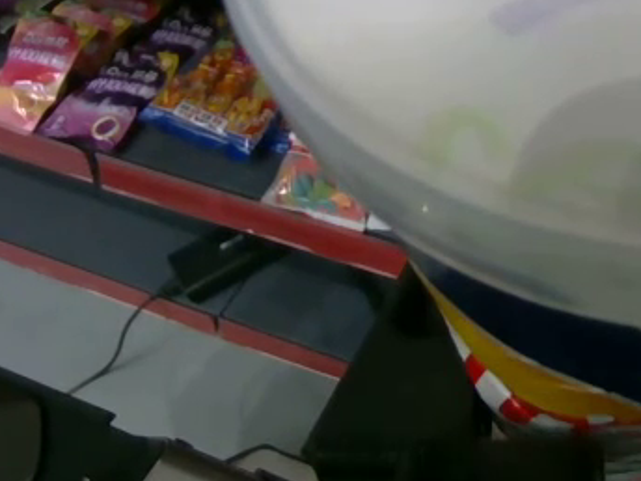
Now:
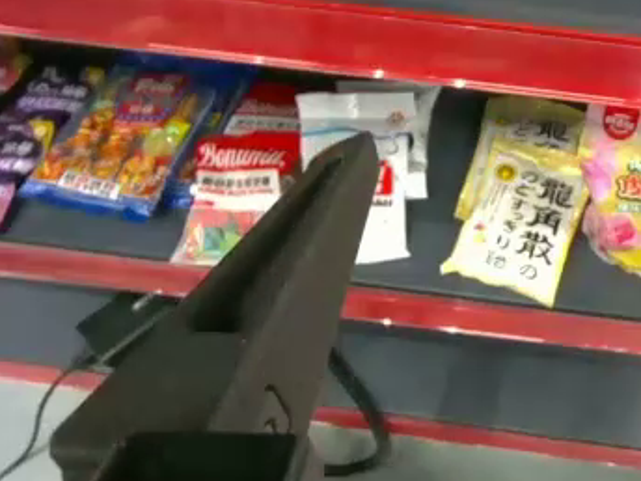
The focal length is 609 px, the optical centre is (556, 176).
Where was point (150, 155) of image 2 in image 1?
[258, 97]
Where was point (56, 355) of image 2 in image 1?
[147, 280]
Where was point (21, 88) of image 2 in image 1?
[157, 22]
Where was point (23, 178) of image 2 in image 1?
[145, 103]
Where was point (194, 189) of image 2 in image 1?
[293, 135]
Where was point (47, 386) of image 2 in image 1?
[134, 308]
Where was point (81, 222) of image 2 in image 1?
[187, 152]
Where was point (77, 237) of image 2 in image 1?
[182, 165]
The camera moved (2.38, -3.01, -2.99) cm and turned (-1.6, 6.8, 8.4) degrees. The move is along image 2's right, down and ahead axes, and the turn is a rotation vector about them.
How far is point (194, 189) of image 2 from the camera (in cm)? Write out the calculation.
Same point in image 1: (293, 135)
Lens distortion: small
Without the rotation = (293, 135) rotated by (1.6, -6.8, -8.4) degrees = (197, 162)
Parallax in y = 162 - 189 = -27 px
Pixels from centre = 162 - 176 = -14 px
Depth = (focal length · move down - pixels from centre · move ahead) / parallax = (609 · (-3.01) - (-14) · (-2.99)) / (-27) = (-1833.09 - 41.86) / (-27) = -1874.95 / (-27) = 69.4 cm
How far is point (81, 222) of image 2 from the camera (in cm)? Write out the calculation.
Same point in image 1: (187, 152)
Lens distortion: small
Without the rotation = (187, 152) rotated by (1.6, -6.8, -8.4) degrees = (79, 197)
Parallax in y = 197 - 222 = -25 px
Pixels from centre = 197 - 176 = 21 px
Depth = (focal length · move down - pixels from centre · move ahead) / parallax = (609 · (-3.01) - 21 · (-2.99)) / (-25) = (-1833.09 - (-62.79)) / (-25) = -1770.3 / (-25) = 70.8 cm
